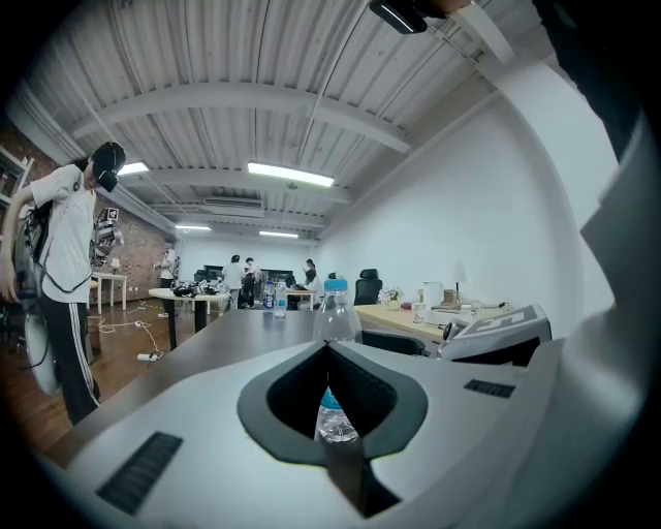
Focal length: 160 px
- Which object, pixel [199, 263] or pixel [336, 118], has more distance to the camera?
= pixel [199, 263]
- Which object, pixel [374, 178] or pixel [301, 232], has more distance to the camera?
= pixel [301, 232]
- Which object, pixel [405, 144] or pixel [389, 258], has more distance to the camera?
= pixel [389, 258]
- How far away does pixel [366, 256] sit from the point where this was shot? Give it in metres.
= 3.06
